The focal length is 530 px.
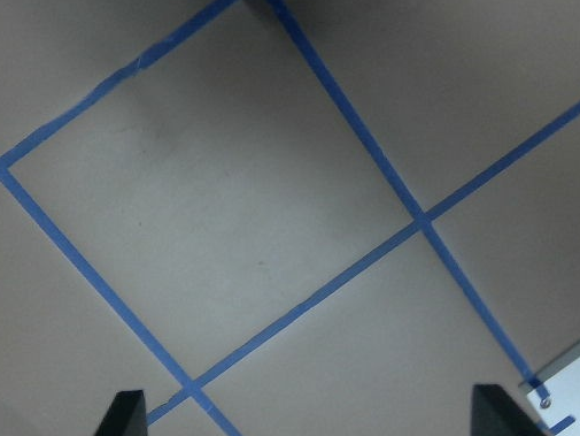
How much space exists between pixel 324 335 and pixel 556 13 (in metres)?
0.323

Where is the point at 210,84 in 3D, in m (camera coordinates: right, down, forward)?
(-0.060, -0.101, 0.401)

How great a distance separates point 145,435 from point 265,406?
33.9 centimetres

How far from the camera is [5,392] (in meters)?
0.427

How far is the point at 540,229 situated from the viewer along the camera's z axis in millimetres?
472

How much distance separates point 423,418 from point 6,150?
42.0cm

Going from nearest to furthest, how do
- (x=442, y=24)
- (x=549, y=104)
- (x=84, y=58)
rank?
(x=84, y=58) < (x=442, y=24) < (x=549, y=104)

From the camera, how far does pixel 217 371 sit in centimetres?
45.3

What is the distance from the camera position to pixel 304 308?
1.486ft

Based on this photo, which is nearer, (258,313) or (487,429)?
(487,429)

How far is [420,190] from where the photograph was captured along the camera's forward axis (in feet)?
1.469

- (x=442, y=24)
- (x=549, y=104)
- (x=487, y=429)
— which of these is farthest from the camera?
(x=549, y=104)

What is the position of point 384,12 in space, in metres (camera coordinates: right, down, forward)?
(0.072, -0.158, 0.411)

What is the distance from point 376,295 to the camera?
1.514 feet

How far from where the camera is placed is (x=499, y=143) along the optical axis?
0.450 metres

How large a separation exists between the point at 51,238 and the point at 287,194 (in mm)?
189

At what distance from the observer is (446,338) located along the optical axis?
0.480 meters

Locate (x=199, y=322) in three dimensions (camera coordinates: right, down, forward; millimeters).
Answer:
(-75, 87, 441)

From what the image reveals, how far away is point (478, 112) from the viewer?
0.441 meters

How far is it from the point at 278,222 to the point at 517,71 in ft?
0.751

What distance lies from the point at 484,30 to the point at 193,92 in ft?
0.770

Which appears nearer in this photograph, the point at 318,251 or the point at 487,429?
the point at 487,429

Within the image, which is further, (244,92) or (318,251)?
(318,251)
